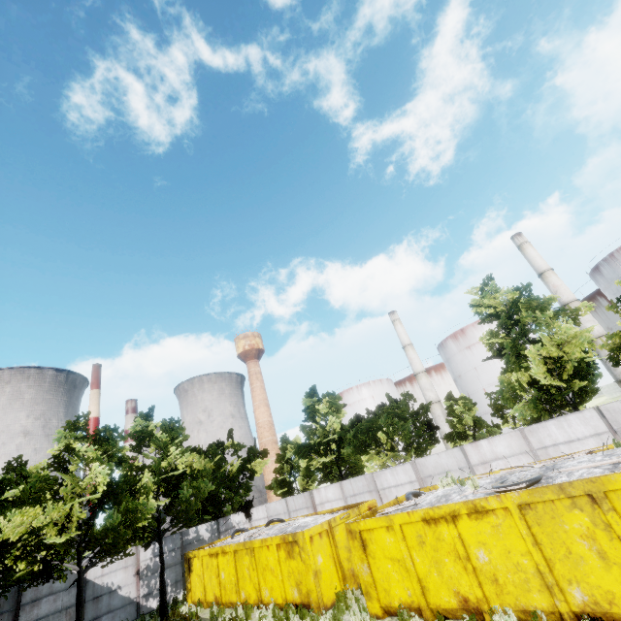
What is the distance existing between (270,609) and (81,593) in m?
8.24

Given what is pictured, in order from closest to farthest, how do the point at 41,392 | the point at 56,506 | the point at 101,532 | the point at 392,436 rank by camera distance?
1. the point at 56,506
2. the point at 101,532
3. the point at 392,436
4. the point at 41,392

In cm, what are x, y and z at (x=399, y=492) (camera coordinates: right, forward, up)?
(495, 1733, -1015)

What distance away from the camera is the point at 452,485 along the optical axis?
1141 centimetres

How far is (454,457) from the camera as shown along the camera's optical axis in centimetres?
1570

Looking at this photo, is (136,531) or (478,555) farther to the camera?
(136,531)

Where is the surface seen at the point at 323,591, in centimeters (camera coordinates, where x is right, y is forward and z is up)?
(50, 1182, -1069)

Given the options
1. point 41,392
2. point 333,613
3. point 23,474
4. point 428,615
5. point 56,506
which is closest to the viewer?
point 428,615

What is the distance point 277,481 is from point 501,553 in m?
25.3

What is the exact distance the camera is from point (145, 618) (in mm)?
17969

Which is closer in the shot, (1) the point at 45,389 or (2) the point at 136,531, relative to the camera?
(2) the point at 136,531

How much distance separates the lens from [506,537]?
7.80 meters

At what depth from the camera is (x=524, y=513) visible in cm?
762

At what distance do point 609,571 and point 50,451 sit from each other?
839 inches

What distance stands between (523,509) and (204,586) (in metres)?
17.8

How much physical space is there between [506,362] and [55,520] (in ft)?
75.6

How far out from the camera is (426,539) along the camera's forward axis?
9164 mm

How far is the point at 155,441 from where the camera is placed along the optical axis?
19.8 m

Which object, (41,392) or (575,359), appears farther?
(41,392)

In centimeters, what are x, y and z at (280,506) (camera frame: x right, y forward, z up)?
(-228, 2391, -1505)

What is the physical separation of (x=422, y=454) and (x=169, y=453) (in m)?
17.3

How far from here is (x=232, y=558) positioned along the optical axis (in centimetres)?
1559

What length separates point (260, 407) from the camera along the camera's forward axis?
2950 inches
